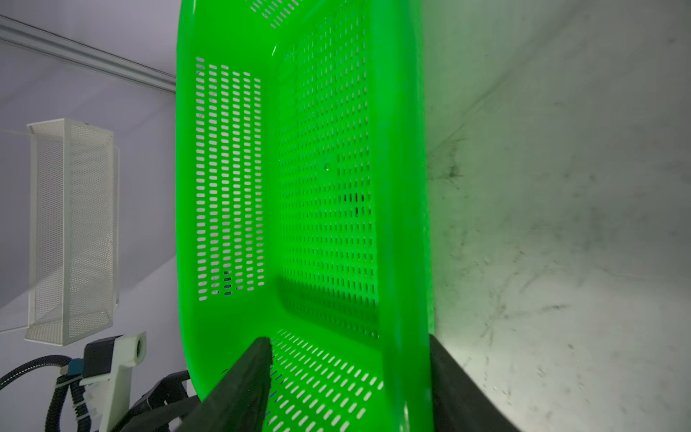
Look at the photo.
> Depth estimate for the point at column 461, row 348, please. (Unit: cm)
About 15.7 cm.
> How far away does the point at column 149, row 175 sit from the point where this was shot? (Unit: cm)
About 56.3 cm.
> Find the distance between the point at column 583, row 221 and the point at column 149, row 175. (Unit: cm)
About 72.2 cm.
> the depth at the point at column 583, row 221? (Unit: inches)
About 4.7 in.
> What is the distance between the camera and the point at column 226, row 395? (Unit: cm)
About 6.5 cm.
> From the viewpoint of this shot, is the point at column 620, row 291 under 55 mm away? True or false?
False.
